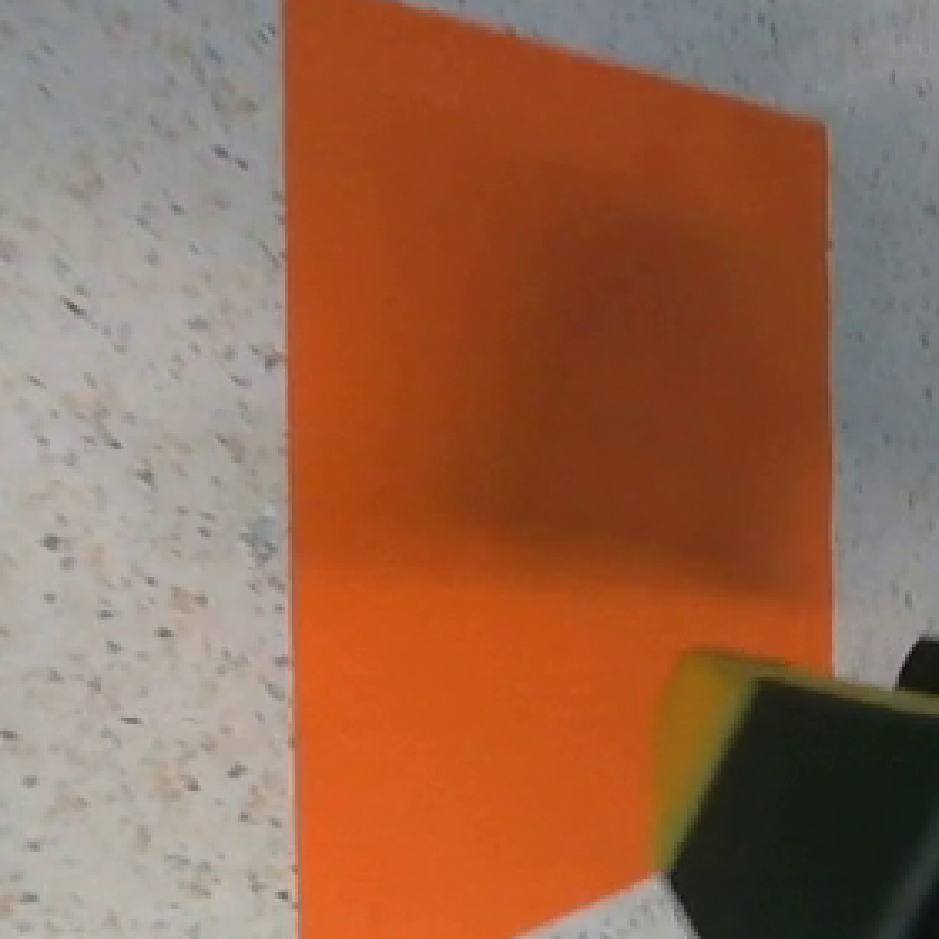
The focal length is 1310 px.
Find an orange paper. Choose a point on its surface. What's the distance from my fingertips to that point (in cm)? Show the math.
Where the fingertips would meet: at (534, 890), depth ≈ 9.3 cm
Orange paper: at (558, 259), depth ≈ 29.5 cm
Forward = object depth - fingertip depth = 29.5 - 9.3 = 20.2 cm
Right of the fingertips ≈ 0.8 cm
Down from the fingertips ≈ -6.8 cm
Distance = sqrt(forward^2 + right^2 + down^2) = sqrt(20.2^2 + 0.8^2 + (-6.8)^2) = 21.3 cm
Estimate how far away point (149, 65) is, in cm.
21.9
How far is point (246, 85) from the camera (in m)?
0.234
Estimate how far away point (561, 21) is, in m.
0.296
